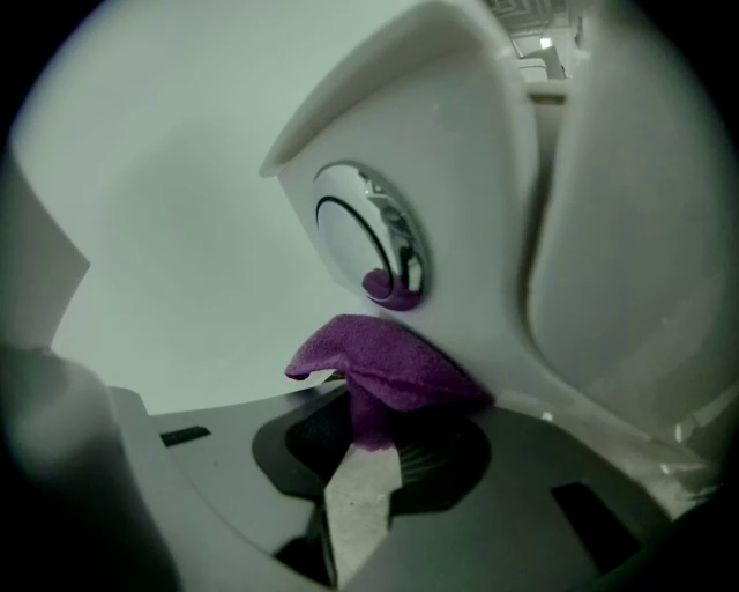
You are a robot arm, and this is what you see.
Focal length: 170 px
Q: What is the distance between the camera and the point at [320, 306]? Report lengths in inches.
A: 15.9 inches
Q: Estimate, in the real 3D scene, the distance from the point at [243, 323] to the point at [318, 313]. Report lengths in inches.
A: 6.5 inches
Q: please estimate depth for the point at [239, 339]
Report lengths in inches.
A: 12.1 inches
